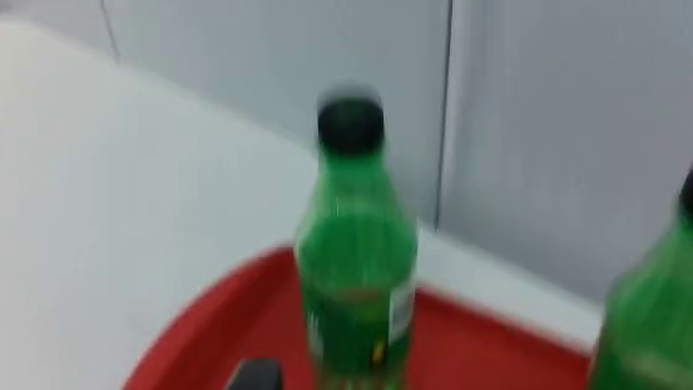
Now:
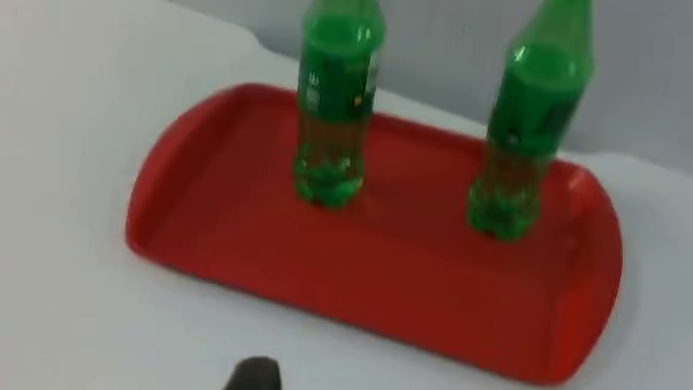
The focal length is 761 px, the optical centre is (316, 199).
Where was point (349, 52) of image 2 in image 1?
[354, 296]
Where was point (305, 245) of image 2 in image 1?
out of view
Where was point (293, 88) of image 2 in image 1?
hidden
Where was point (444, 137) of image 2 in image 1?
[540, 342]
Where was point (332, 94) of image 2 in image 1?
[339, 343]
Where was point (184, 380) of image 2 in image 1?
out of view
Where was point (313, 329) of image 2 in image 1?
out of view
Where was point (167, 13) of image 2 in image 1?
[219, 137]
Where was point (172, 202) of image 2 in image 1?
out of view
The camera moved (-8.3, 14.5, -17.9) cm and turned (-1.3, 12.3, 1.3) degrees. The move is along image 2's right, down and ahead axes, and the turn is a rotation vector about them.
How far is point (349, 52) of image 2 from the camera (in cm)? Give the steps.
Match in image 1: (354, 296)
Lens distortion: small
With the camera's turn undone = (354, 296) rotated by (1.3, -12.3, -1.3) degrees = (192, 280)
Shift in y = 280 - 52 = 228 px
Pixels from centre = 280 - 199 = 81 px
Depth = (focal length * move down - pixels from centre * move ahead) / shift = (761 * 14.5 - 81 * (-17.9)) / 228 = (11034.5 - (-1449.9)) / 228 = 12484.4 / 228 = 54.8 cm
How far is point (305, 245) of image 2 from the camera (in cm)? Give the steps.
Match in image 1: out of view, so can't triangulate
Depth ~ 61.5 cm
